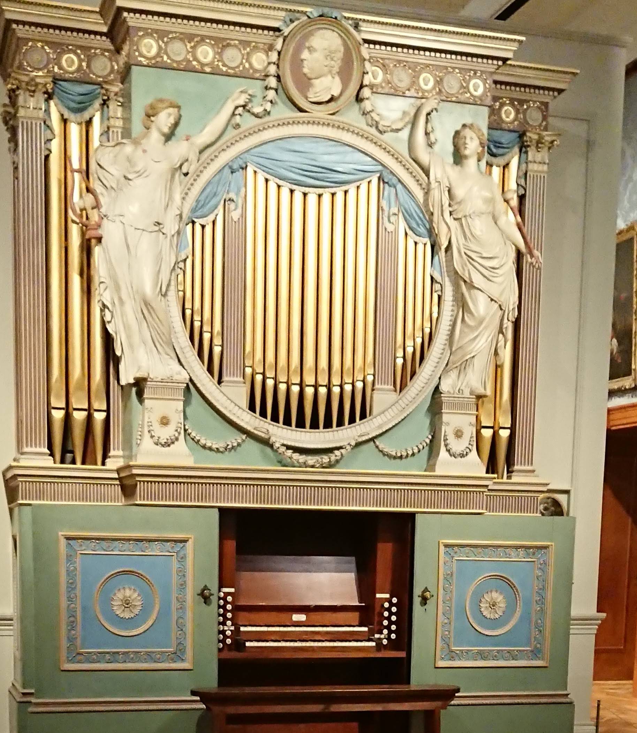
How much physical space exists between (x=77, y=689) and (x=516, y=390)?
3.35 m

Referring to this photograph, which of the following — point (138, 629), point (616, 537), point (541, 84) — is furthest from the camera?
point (616, 537)

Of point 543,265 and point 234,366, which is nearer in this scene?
point 234,366

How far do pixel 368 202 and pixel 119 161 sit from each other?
1477 millimetres

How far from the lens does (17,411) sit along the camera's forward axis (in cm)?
618

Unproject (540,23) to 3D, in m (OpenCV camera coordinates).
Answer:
(2.11, -3.27, 10.43)

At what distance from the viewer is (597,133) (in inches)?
309

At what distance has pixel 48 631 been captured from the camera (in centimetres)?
575

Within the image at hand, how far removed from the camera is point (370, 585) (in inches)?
256

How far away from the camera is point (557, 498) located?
7.69 metres

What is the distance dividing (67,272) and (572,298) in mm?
3587

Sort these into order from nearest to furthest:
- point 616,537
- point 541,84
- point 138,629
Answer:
point 138,629, point 541,84, point 616,537

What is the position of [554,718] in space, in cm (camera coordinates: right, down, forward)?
(144, 216, 655)

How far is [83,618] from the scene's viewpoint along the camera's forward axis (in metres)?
5.82

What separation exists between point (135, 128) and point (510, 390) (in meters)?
2.95

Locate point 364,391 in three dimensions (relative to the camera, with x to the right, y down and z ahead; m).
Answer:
(0.27, 0.15, 6.38)

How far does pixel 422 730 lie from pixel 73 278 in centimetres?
335

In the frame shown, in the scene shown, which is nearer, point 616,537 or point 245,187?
point 245,187

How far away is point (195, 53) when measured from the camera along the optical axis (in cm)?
614

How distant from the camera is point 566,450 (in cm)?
771

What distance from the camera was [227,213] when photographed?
6.17 metres

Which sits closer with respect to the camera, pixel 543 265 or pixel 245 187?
pixel 245 187

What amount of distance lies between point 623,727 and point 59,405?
526 cm
